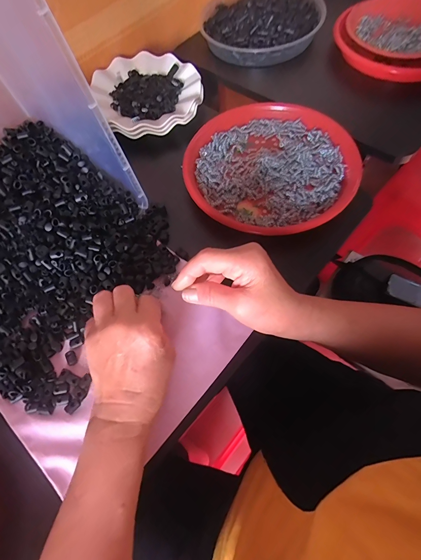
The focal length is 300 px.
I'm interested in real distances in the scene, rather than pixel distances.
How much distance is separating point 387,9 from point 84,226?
67.3 centimetres

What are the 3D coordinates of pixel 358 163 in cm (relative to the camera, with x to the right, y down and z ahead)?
(20.3, -16.0, 41.3)

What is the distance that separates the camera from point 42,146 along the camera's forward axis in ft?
1.224

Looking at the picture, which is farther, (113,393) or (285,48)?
(285,48)

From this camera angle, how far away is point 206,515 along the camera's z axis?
0.390 metres

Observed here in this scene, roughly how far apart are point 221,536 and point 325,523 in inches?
6.54

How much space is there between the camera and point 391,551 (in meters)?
0.187

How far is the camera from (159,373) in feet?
0.910

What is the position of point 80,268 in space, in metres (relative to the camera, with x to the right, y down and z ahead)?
(-0.158, -0.014, 0.367)

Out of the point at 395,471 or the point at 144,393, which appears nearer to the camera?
the point at 395,471

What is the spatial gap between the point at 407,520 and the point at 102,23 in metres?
0.705

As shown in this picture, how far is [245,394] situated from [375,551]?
379 millimetres

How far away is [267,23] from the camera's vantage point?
0.536 m

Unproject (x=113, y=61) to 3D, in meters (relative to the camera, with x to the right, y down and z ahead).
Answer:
(-0.170, -0.384, 0.528)

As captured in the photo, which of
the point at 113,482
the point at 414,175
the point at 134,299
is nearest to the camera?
the point at 113,482

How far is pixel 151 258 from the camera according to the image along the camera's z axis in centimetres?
37.6

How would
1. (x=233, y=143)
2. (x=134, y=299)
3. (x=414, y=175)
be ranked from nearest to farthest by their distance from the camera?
(x=134, y=299)
(x=233, y=143)
(x=414, y=175)

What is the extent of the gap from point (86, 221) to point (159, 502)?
377 mm

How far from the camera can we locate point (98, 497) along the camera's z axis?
0.224 meters

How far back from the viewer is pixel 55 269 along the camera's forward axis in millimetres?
365

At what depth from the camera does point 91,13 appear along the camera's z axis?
46.6 centimetres

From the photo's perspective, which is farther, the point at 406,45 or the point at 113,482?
the point at 406,45

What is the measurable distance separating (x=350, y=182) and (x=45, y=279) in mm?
411
